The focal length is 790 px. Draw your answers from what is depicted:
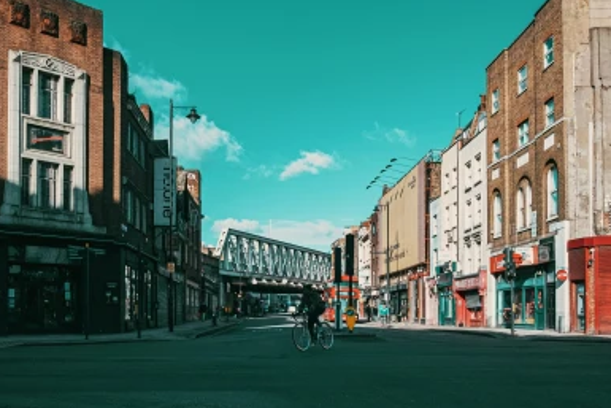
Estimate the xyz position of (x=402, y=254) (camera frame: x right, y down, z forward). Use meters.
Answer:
(9.11, 4.86, 74.54)

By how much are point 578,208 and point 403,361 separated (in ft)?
73.5

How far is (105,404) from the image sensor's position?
8565 millimetres

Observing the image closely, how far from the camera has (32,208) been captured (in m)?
30.9

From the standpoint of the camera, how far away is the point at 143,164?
4540cm

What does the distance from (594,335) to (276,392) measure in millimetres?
24290

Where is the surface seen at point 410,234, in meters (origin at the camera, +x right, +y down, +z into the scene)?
(9.29, 2.74, 70.31)

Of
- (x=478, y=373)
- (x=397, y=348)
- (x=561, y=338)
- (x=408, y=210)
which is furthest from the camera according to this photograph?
(x=408, y=210)

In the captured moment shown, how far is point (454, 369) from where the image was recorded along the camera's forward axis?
525 inches

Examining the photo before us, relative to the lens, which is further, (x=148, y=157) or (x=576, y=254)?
(x=148, y=157)

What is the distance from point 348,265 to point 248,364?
2071 cm

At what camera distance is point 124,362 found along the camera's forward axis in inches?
605

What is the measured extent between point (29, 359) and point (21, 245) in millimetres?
14800

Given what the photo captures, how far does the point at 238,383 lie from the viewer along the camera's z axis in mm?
10867

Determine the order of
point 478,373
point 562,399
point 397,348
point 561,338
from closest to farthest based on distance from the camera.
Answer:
point 562,399 < point 478,373 < point 397,348 < point 561,338

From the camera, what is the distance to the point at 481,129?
49.7 meters

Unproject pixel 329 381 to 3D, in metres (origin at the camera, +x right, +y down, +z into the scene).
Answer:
(0.33, 2.53, 11.10)

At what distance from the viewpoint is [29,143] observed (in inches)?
1228

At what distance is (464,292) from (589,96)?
1963cm

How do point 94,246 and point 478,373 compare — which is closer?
point 478,373

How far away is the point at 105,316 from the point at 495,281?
22764 mm

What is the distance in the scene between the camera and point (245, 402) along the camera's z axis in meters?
8.66

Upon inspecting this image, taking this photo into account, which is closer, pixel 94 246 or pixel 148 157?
pixel 94 246
